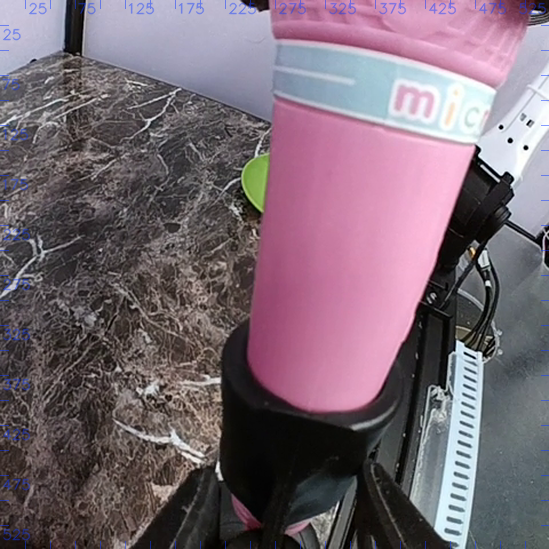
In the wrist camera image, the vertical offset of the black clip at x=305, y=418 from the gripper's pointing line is 33 mm up.
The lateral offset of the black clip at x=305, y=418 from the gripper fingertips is 3 mm right.
